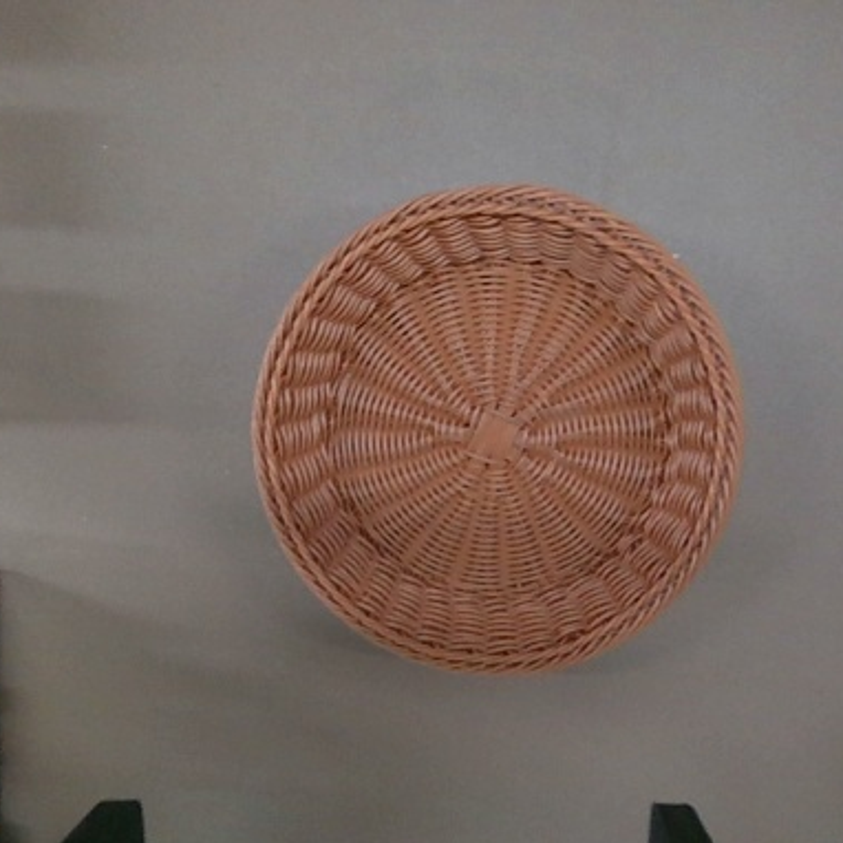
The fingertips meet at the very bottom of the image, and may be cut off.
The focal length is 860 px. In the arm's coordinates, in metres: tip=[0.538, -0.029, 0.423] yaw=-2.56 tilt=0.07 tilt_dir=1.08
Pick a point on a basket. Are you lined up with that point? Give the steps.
Basket: at (497, 398)
Going straight down, the gripper lands at: (483, 497)
Offset right in the picture ≈ 0.010 m
Offset up in the picture ≈ 0.064 m
Picture right, in the arm's axes = (cos(yaw), sin(yaw)) = (cos(-2.56), sin(-2.56)) = (-0.836, -0.549)
Picture up, in the arm's axes = (-sin(yaw), cos(yaw)) = (0.549, -0.836)
Move = offset right × picture right + offset up × picture up = 0.010 × (-0.836, -0.549) + 0.064 × (0.549, -0.836) = (0.027, -0.059) m
New position = tip + move = (0.538, -0.029) + (0.027, -0.059) = (0.565, -0.088) m
Length of the move = √(0.027² + (-0.059)²) = 0.065 m
Lined up (within 0.02 m)? 0.065 ≥ 0.02, so no
